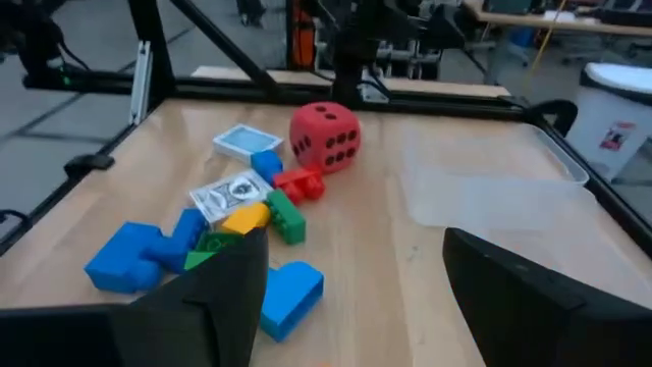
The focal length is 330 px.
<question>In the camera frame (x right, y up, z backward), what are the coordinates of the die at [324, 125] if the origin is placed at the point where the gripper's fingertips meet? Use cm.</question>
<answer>(-1.5, 9.7, -32.9)</answer>
